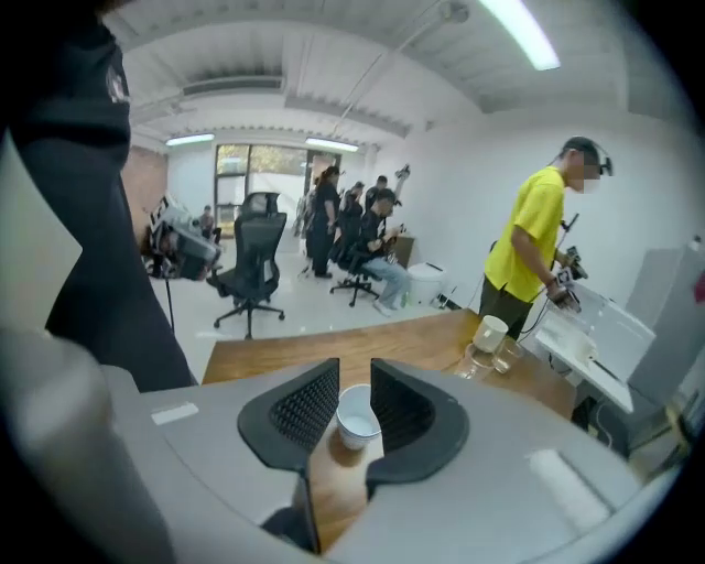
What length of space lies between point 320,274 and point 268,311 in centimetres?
110.9

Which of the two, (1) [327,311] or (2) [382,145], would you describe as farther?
(2) [382,145]

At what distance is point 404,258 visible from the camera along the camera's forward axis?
10.024 feet

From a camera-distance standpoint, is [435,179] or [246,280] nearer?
[246,280]

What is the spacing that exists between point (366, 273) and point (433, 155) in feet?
7.821

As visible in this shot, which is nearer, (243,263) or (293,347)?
(293,347)

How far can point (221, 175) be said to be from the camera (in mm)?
3189

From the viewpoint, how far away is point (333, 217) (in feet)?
6.818

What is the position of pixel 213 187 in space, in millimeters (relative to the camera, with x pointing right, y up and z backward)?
(-3576, 2242, -3168)

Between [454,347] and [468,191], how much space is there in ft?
7.491

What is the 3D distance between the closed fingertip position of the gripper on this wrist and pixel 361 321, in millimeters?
1695

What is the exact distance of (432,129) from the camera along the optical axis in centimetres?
220.1

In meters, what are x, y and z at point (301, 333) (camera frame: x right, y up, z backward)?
(-0.483, -0.520, -1.434)

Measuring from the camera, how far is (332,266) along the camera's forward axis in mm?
3040

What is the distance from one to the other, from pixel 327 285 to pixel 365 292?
1.769 ft

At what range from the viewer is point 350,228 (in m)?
1.834

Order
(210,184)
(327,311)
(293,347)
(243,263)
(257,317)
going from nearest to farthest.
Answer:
(293,347) → (243,263) → (257,317) → (327,311) → (210,184)

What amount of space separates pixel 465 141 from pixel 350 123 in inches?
94.05

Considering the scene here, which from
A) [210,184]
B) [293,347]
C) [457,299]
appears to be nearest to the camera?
[293,347]

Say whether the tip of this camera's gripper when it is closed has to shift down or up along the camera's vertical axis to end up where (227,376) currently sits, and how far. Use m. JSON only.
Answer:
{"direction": "down", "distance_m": 0.165}

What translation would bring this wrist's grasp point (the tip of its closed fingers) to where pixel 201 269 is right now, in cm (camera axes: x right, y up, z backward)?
(-28.5, 6.6, -14.4)

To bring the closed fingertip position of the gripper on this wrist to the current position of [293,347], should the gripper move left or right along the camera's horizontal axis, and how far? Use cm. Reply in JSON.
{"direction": "left", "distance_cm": 15.1}

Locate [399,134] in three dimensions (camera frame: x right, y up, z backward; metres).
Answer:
(0.935, 2.941, -2.787)

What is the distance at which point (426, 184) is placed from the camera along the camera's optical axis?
8.283ft

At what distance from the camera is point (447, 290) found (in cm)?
226.1

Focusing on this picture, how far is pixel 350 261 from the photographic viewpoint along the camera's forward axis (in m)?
1.928

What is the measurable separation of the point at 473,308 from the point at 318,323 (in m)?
1.906
